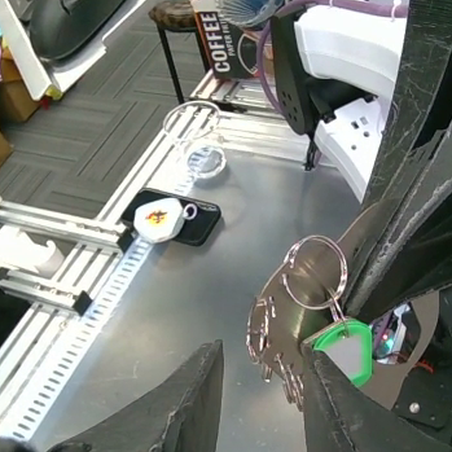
Seen from the camera, the bright green plastic tag at (x=347, y=341) lies at a depth of 0.175 m.
I need to move sideways to line up with the bright green plastic tag at (x=347, y=341), and the move is 0.029 m to the right.
